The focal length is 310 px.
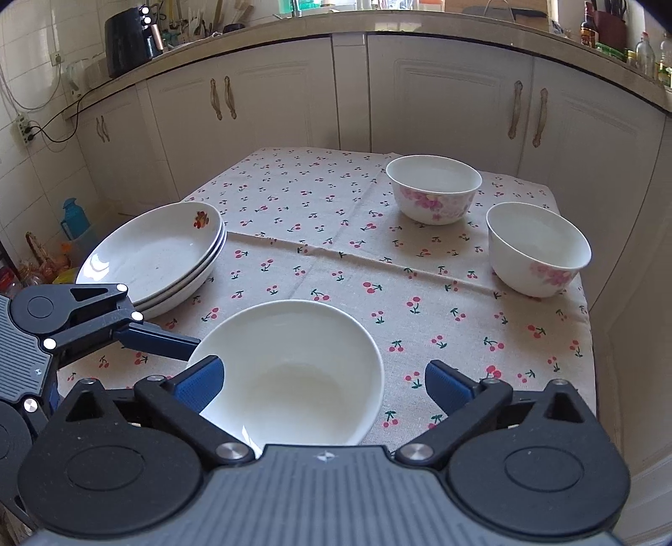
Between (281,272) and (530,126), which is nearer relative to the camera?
(281,272)

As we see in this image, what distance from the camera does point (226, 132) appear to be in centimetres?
87.9

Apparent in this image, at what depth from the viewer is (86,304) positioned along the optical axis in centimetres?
14.6

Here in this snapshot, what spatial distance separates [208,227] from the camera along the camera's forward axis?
0.323m

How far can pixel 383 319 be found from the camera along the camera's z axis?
247 mm

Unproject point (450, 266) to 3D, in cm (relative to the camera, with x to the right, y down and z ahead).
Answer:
(11.8, -2.1, 28.0)

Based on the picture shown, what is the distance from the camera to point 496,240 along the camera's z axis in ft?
0.758

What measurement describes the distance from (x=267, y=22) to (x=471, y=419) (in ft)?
2.785

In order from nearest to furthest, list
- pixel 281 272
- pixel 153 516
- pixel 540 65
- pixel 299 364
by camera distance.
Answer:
pixel 153 516 < pixel 299 364 < pixel 281 272 < pixel 540 65

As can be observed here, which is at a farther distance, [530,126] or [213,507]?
[530,126]

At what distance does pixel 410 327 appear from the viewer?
238 mm

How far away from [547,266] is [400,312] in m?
0.128

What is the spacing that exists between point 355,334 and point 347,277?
132mm

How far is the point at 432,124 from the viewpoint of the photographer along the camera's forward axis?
632 millimetres

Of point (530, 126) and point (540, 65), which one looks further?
point (530, 126)

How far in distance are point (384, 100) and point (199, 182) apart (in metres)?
0.765

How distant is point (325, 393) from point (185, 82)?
42.07 inches

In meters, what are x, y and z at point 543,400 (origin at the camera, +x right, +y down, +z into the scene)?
(0.065, 0.033, 0.072)

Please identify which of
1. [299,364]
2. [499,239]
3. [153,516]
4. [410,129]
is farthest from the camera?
[410,129]

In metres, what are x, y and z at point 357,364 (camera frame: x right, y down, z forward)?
(0.017, 0.039, 0.156)

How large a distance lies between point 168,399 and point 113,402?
0.017m

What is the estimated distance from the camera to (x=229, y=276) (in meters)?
0.308

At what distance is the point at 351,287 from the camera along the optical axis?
0.277m
